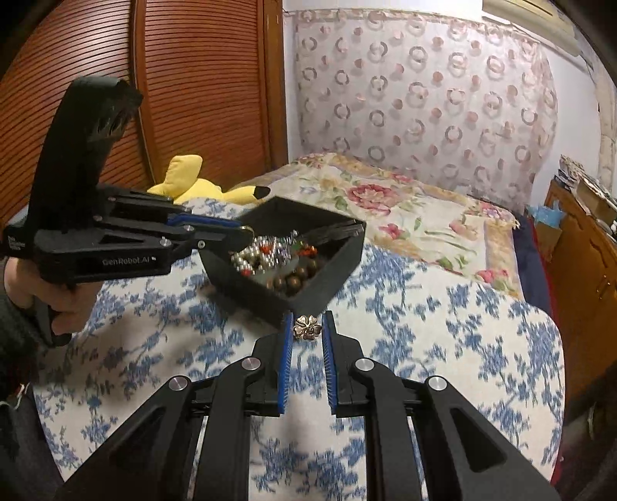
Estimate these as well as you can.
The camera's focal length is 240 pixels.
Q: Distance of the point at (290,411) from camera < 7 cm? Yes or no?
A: No.
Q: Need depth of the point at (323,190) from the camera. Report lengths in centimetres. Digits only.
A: 109.0
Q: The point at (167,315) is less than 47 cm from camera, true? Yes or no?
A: Yes.
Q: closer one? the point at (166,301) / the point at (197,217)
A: point at (197,217)
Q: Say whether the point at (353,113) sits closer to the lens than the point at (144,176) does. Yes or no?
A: No.
